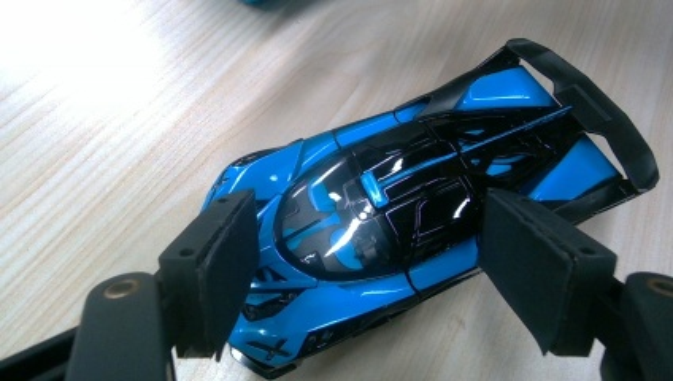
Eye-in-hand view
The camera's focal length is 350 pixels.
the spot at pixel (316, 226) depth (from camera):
104 mm
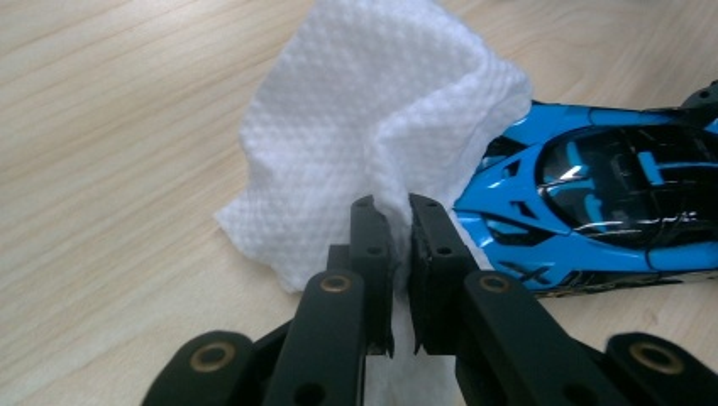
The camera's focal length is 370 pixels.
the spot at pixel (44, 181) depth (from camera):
112 mm
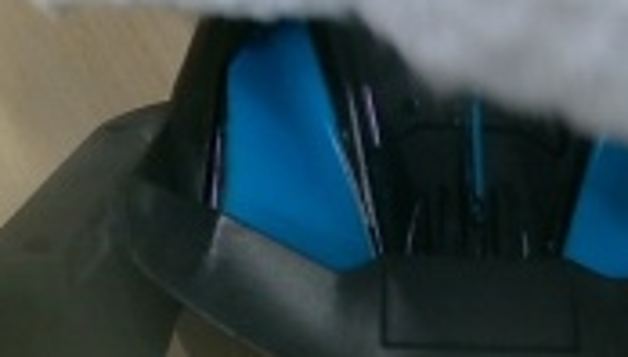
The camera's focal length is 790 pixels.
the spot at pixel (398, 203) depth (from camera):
70 mm
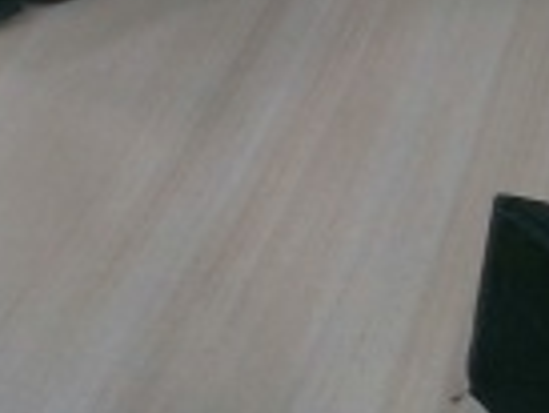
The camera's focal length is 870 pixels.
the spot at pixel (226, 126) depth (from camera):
158 mm
